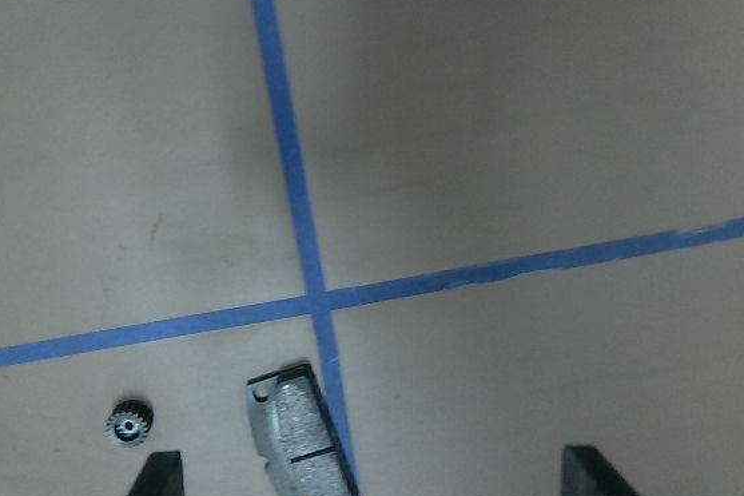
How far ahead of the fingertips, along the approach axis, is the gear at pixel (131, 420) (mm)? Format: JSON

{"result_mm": 146}

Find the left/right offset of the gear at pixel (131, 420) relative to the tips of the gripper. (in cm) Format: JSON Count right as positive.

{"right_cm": -10.8}

